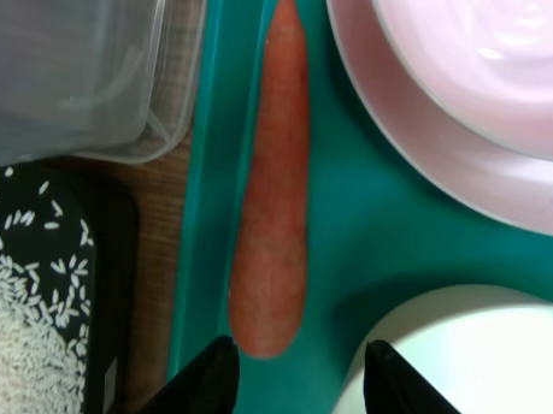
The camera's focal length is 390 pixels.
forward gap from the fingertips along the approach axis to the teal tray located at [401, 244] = 65 millimetres
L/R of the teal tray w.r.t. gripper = right
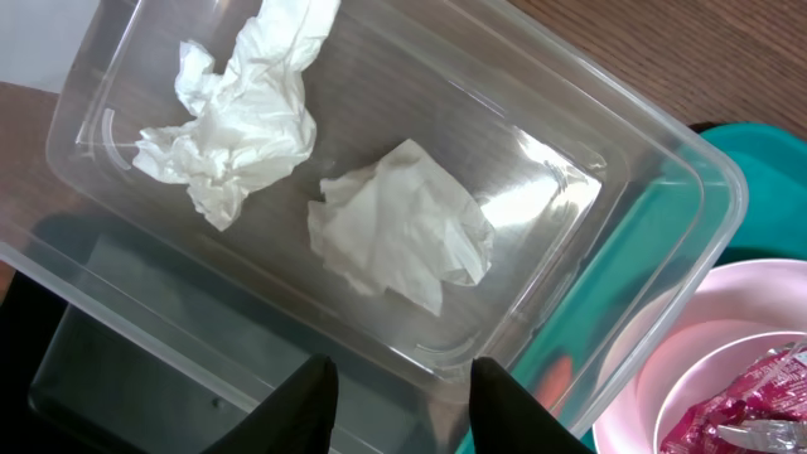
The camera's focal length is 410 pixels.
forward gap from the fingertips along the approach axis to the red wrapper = 90 millimetres
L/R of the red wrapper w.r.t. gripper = right
